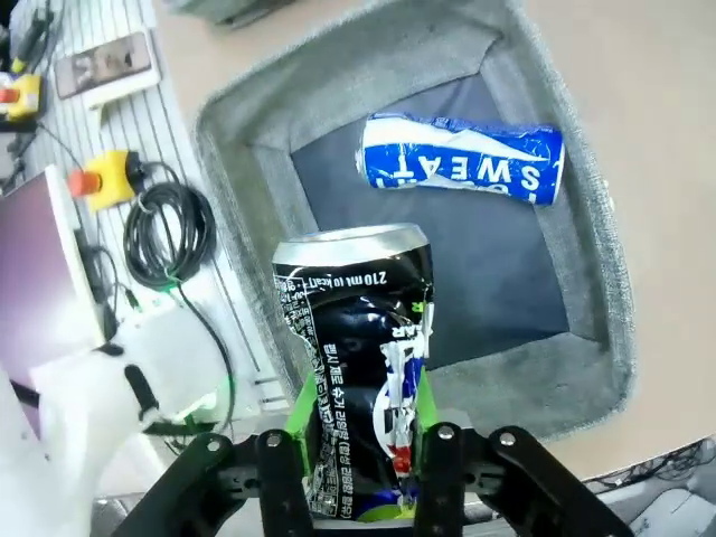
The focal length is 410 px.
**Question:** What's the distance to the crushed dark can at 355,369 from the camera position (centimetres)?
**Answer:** 11.6

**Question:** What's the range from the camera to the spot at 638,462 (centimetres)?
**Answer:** 28.4

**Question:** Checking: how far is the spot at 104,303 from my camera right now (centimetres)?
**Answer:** 58.4

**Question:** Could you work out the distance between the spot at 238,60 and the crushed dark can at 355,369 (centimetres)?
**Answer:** 31.2

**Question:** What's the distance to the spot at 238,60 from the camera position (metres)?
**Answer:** 0.312

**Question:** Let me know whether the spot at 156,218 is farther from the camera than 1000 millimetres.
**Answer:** nope

